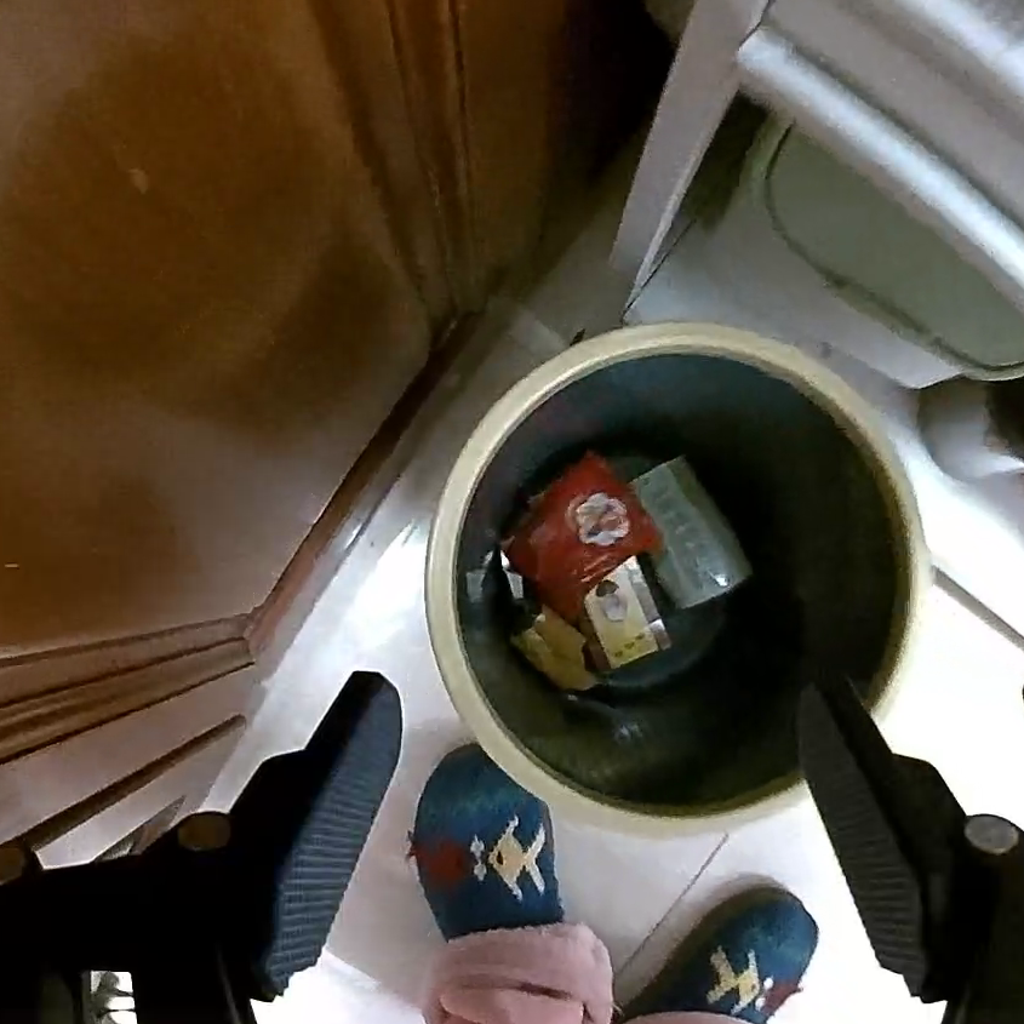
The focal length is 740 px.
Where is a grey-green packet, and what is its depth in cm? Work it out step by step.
Location: (685, 528)
Opposite edges: (651, 468), (716, 598)
Size in the image = sqrt((716 - 651)**2 + (598 - 468)**2) = 145 px
Real size ~ 10.7 cm
Depth = focal length * real size / size in the image = 740 * 10.7 / 145 = 54.6 cm
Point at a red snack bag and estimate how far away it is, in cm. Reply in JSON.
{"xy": [584, 531], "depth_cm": 53.2}
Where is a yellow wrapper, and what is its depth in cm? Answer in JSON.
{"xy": [554, 652], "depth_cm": 53.5}
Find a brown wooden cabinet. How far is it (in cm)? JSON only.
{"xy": [18, 207], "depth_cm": 9.0}
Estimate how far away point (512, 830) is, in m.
0.503
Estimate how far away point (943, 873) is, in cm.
6.7
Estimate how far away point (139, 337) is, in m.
0.151
